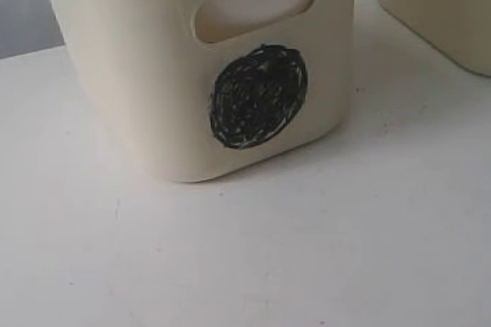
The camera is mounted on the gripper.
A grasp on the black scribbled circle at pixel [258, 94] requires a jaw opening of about 6.9 cm.
